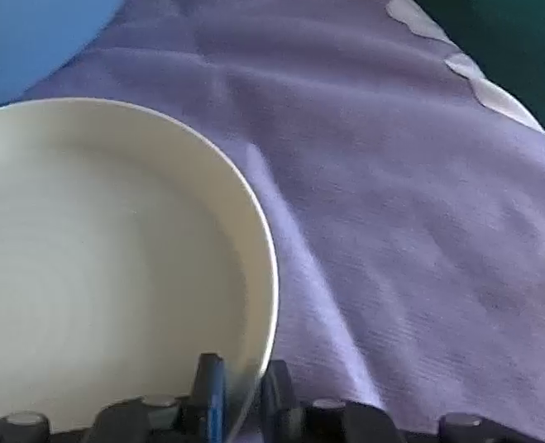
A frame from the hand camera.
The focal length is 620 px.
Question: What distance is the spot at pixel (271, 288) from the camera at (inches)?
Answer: approximately 6.4 in

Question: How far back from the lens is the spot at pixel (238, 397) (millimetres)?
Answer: approximately 146 mm

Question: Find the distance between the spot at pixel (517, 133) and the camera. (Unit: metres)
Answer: approximately 0.228 m

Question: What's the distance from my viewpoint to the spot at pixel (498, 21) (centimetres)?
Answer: approximately 35.6 cm

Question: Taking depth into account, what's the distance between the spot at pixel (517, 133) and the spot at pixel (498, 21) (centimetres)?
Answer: approximately 16.3 cm

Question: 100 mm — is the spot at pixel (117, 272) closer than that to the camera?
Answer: no

